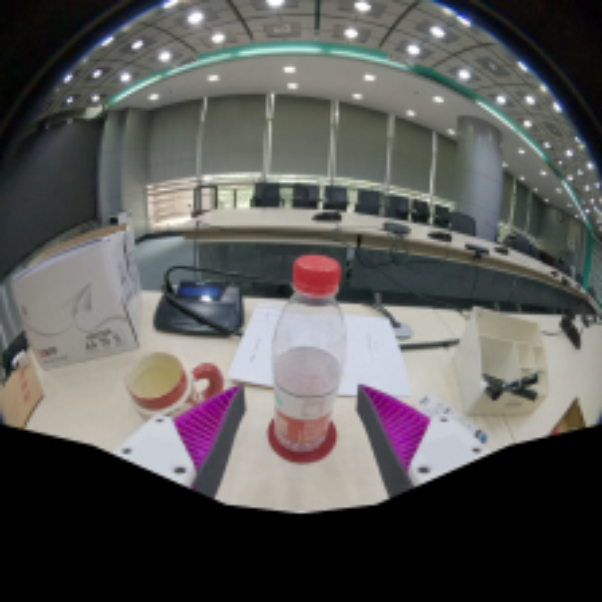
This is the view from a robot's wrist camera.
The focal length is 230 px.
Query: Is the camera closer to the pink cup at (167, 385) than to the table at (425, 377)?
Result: Yes
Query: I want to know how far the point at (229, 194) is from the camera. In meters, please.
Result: 4.22 m
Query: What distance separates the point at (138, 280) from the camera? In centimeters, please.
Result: 49 cm
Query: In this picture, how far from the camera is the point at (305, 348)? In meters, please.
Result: 0.16 m
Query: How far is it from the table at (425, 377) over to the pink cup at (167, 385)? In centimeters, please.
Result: 40 cm
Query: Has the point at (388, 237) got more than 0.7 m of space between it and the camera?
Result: Yes
